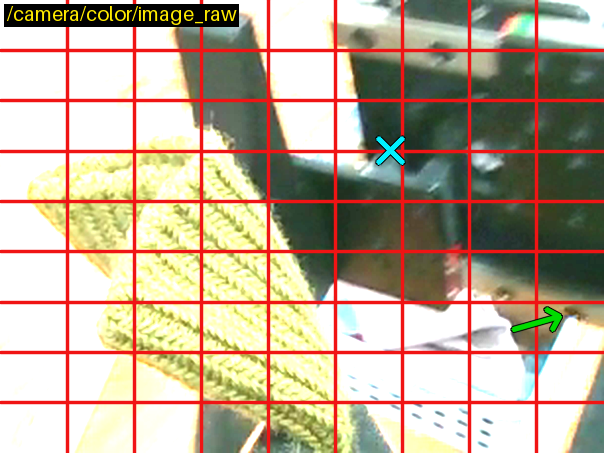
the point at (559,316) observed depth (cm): 23.1
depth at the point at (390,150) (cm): 22.3
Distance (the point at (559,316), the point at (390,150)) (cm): 6.6
